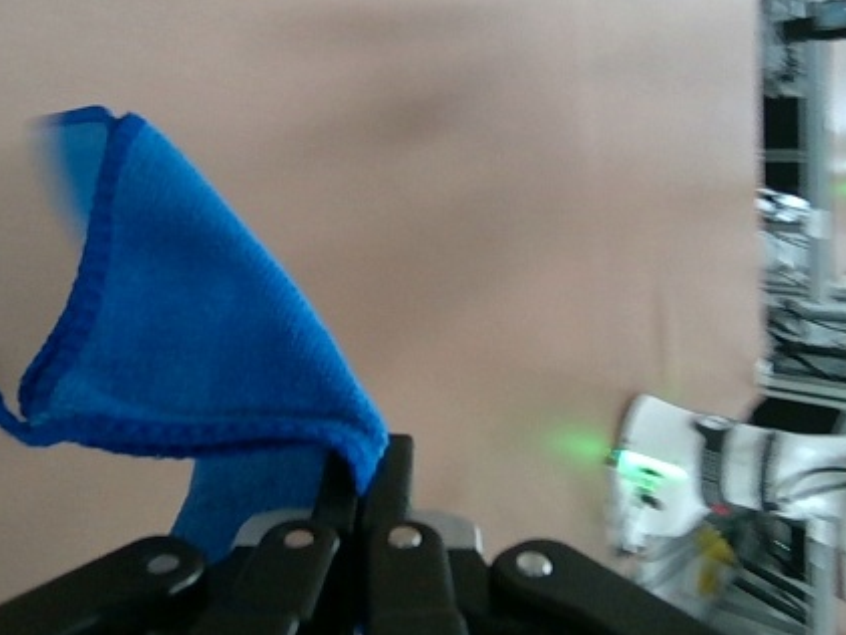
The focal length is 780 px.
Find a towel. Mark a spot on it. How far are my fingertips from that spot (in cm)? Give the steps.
Where the fingertips would meet: pixel (369, 510), depth ≈ 16.4 cm
Towel: pixel (185, 348), depth ≈ 15.8 cm
Ahead = object depth - fingertip depth = 15.8 - 16.4 = -0.6 cm
Right of the fingertips ≈ -3.7 cm
Down from the fingertips ≈ -3.5 cm
Distance = √(ahead² + right² + down²) = √((-0.6)² + (-3.7)² + (-3.5)²) = 5.1 cm
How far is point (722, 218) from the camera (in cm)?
146.1
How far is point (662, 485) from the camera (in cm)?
110.7
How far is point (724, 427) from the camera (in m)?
1.103
